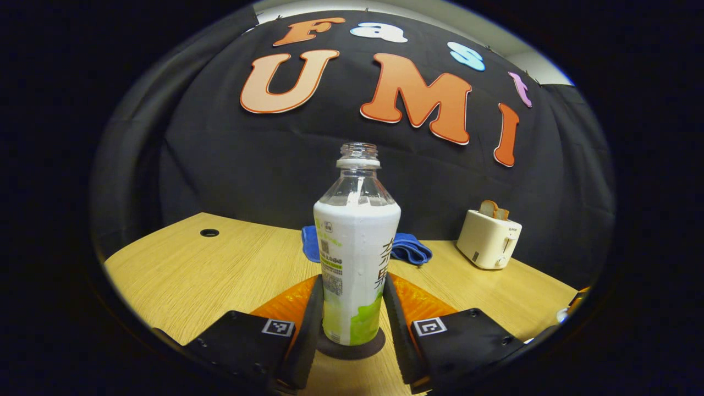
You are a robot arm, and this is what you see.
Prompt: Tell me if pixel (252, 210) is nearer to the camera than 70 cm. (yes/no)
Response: Yes

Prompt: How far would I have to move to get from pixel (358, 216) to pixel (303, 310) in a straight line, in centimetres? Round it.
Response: 7 cm

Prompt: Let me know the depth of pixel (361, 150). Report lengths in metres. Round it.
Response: 0.10 m

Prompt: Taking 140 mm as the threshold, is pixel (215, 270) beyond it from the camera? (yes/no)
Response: Yes

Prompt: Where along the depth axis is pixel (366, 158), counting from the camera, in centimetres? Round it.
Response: 10 cm

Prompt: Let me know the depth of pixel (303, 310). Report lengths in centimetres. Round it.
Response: 8 cm

